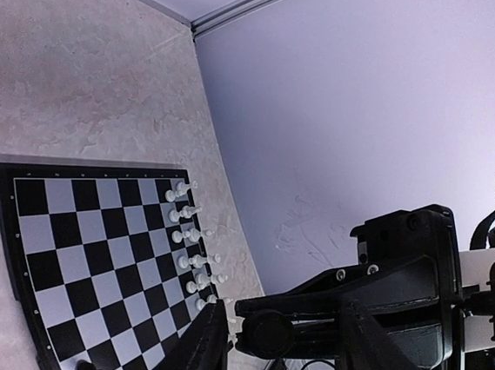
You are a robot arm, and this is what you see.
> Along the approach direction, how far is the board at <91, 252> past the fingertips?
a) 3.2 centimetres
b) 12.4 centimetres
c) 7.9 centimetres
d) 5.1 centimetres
b
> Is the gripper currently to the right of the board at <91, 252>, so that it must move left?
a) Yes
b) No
a
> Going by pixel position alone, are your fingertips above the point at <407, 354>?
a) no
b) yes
b
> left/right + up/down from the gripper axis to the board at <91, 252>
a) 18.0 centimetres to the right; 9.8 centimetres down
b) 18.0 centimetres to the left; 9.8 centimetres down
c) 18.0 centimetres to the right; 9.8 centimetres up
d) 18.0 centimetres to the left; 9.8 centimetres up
b
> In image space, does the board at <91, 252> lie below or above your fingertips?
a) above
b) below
a
